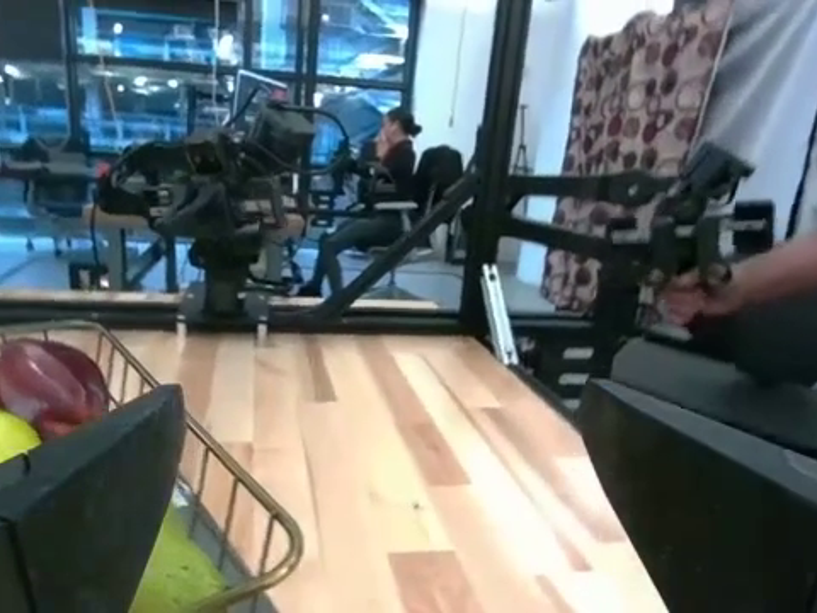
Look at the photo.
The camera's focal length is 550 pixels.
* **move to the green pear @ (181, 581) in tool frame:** 6.7 centimeters left, then 11.1 centimeters down, then 6.3 centimeters forward
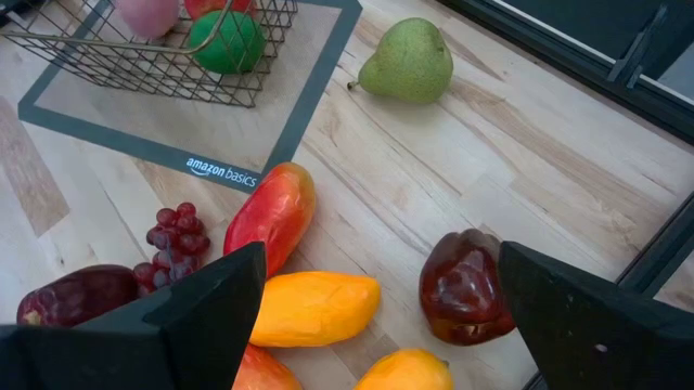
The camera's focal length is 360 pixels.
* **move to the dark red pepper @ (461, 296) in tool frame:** 6.4 centimeters right, then 9.2 centimeters down, then 10.6 centimeters forward
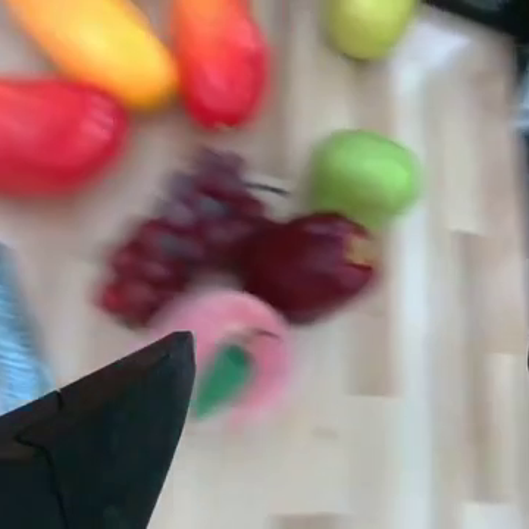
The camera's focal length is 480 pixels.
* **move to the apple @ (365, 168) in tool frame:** 2.0 centimeters right, then 1.1 centimeters up, then 22.1 centimeters forward
